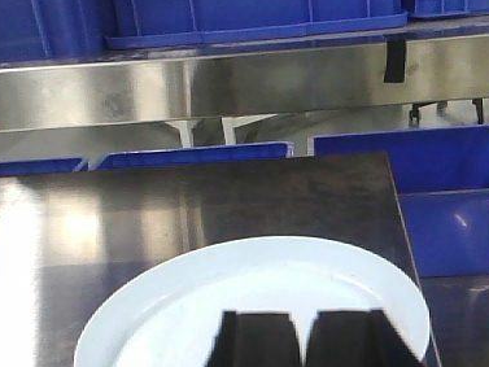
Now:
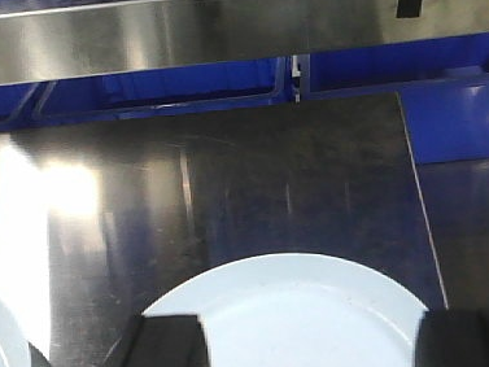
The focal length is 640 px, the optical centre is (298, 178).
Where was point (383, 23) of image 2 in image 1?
[372, 87]
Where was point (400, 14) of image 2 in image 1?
[387, 79]
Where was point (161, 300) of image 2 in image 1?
[162, 264]
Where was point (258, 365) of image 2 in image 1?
hidden
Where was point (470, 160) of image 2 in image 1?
[465, 275]
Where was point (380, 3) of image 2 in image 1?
[370, 69]
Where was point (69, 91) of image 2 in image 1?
hidden
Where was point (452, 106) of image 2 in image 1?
[445, 219]
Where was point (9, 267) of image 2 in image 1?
[26, 259]
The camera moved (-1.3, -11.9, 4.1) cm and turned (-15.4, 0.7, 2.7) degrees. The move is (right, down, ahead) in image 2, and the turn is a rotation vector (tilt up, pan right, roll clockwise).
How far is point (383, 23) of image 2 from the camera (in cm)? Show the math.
Same point in image 1: (372, 87)
Lens distortion: small
Corrected for the turn = (372, 87) rotated by (15.4, -0.7, -2.7) degrees = (361, -103)
Disparity in y = -103 - 23 = -126 px
Pixels from centre = -103 - 178 = -281 px
Depth = (focal length · move down - pixels from centre · move ahead) / disparity = (640 · (-11.9) - (-281) · 4.1) / (-126) = (-7616 - (-1152.1)) / (-126) = -6463.9 / (-126) = 51.3 cm
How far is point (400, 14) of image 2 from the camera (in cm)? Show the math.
Same point in image 1: (387, 79)
Lens distortion: small
Corrected for the turn = (387, 79) rotated by (15.4, -0.7, -2.7) degrees = (377, -114)
Disparity in y = -114 - 14 = -128 px
Pixels from centre = -114 - 178 = -292 px
Depth = (focal length · move down - pixels from centre · move ahead) / disparity = (640 · (-11.9) - (-292) · 4.1) / (-128) = (-7616 - (-1197.2)) / (-128) = -6418.8 / (-128) = 50.1 cm
